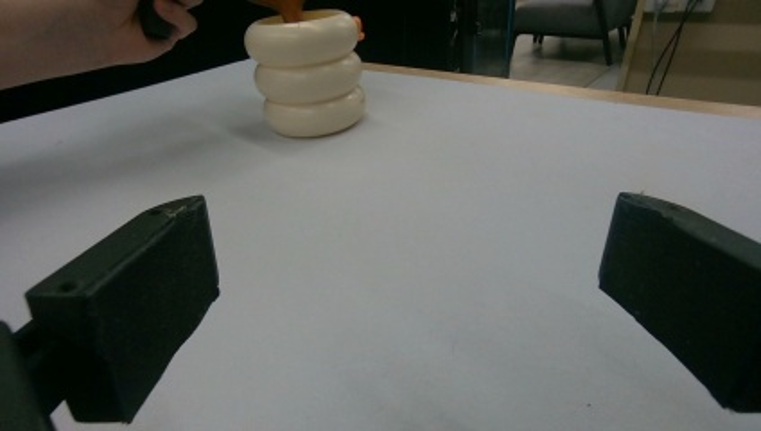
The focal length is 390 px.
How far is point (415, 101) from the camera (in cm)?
43.8
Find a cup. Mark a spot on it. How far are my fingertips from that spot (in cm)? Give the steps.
Where the fingertips would meet: pixel (410, 238), depth ≈ 11.2 cm
Cup: pixel (309, 76), depth ≈ 33.6 cm
Ahead = object depth - fingertip depth = 33.6 - 11.2 = 22.4 cm
Right of the fingertips ≈ -6.9 cm
Down from the fingertips ≈ -12.6 cm
Distance = √(ahead² + right² + down²) = √(22.4² + (-6.9)² + (-12.6)²) = 26.6 cm
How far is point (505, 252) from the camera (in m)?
0.212
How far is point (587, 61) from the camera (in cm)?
303.9
